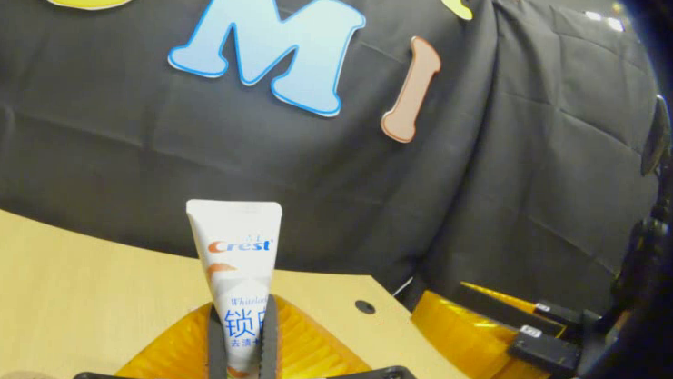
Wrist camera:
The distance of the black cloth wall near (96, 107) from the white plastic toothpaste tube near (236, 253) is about fifty-seven centimetres.
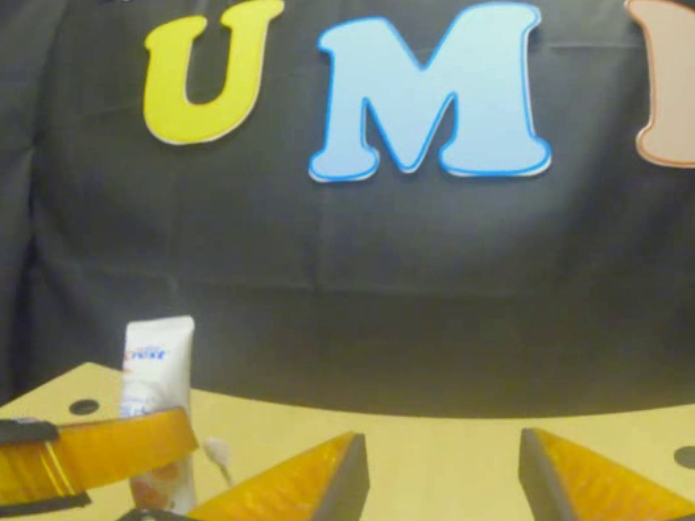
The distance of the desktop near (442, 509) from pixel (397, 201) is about forty-six centimetres.
